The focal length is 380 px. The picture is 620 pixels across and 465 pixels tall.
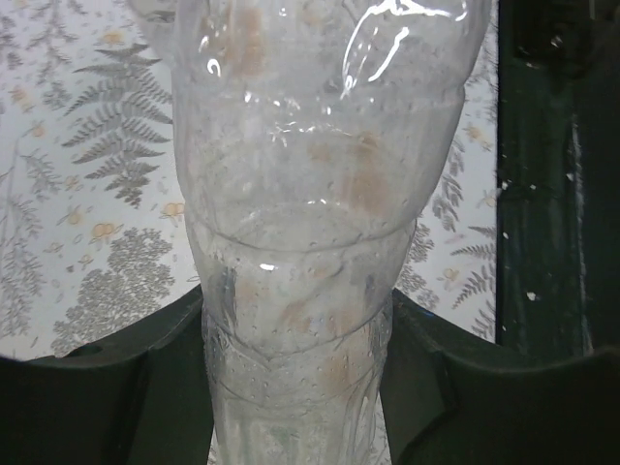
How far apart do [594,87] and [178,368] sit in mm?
426

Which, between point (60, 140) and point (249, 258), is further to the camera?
point (60, 140)

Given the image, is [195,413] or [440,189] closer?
[195,413]

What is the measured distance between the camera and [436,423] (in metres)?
0.077

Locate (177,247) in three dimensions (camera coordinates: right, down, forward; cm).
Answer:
(-10.0, 0.9, 30.5)

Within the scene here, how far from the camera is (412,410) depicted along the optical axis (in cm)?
9.0

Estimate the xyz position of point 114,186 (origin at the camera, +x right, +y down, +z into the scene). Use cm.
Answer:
(-15.7, -4.1, 31.6)

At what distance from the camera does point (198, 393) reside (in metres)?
0.099

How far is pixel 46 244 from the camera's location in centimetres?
30.5

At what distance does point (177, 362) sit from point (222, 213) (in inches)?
1.37

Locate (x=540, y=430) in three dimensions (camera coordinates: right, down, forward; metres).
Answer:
(0.029, 0.024, 0.046)

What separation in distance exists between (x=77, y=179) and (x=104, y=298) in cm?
10.5

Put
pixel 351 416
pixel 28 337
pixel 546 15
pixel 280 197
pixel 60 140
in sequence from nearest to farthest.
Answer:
pixel 280 197
pixel 351 416
pixel 28 337
pixel 60 140
pixel 546 15

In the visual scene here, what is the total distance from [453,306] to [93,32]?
400 millimetres

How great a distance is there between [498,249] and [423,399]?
26.9 cm

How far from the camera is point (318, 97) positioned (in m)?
0.077

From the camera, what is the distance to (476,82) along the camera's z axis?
342 millimetres

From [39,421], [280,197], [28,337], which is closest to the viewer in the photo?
[39,421]

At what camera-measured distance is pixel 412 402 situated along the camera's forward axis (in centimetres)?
9.0

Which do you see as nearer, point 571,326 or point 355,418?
point 355,418

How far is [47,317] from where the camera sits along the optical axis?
29.3 cm

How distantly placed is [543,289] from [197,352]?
0.306m

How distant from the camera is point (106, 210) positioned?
312mm
